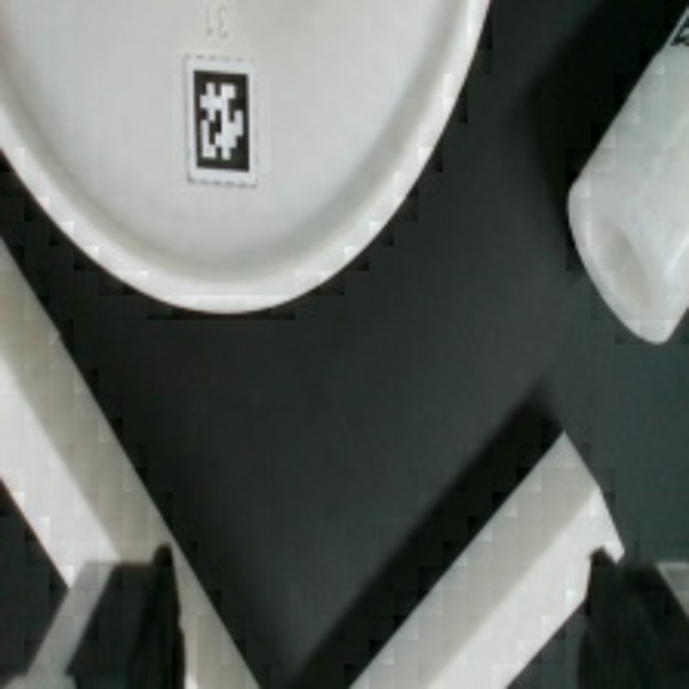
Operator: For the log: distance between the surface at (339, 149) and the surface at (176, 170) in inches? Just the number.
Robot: 2.4
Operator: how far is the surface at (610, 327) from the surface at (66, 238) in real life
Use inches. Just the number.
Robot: 8.6
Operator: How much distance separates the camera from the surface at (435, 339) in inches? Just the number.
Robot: 7.9
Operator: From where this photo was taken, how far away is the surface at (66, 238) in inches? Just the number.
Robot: 7.4
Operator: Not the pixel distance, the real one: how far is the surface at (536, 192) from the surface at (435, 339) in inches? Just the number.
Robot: 2.0
